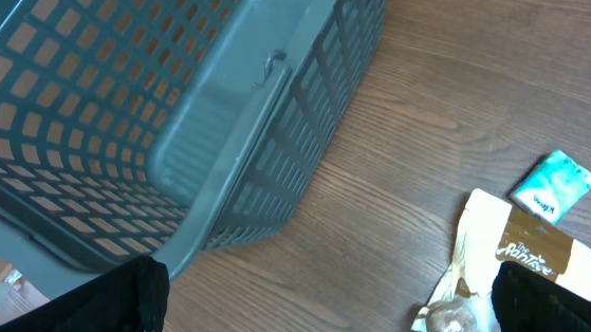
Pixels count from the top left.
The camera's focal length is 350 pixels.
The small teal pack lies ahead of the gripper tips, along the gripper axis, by 256 millimeters.
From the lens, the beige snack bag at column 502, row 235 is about 358 millimeters away.
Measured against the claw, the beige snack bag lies right.
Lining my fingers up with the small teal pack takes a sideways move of 258 millimeters to the right.
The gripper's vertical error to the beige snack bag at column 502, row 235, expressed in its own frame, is 161 millimeters down.
